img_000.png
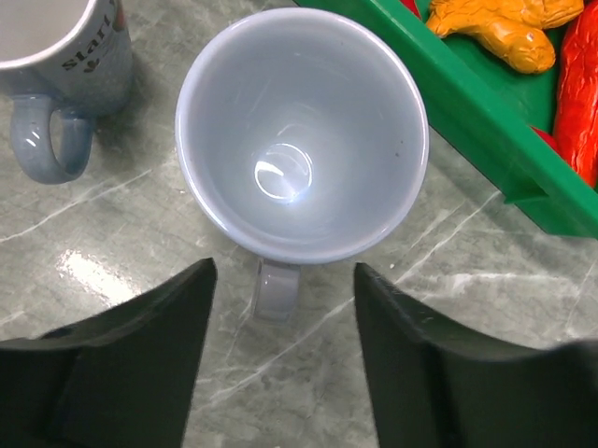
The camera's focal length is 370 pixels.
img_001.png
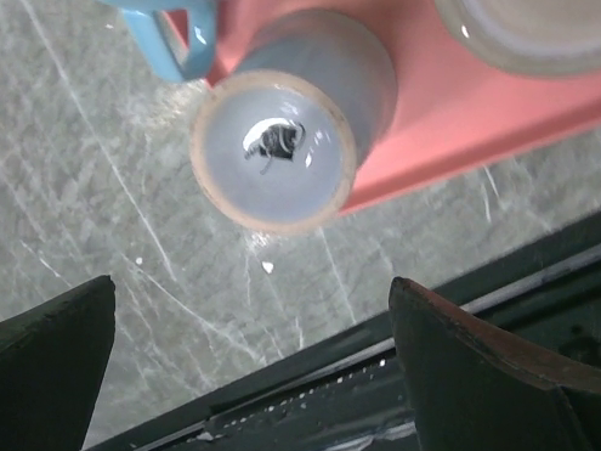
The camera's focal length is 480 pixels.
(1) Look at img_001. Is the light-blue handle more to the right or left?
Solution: left
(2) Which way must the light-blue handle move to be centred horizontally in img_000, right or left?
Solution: right
